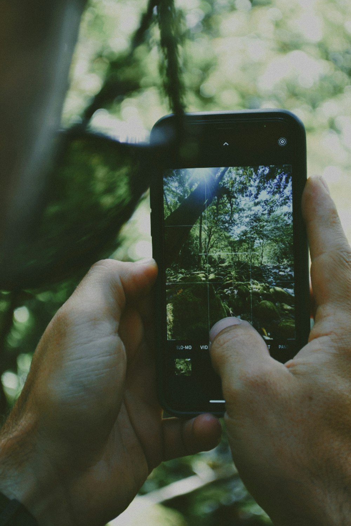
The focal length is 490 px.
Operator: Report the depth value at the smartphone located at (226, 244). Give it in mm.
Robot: Somewhere near 239 mm.
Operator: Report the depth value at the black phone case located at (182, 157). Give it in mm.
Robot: Somewhere near 242 mm.
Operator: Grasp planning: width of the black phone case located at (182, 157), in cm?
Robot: About 7.4 cm across.
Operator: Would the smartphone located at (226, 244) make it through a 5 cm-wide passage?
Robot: No.
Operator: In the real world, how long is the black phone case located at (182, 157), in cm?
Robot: I'd guess 15.0 cm.
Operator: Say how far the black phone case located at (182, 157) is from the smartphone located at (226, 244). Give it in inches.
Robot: My estimate is 1.9 in.
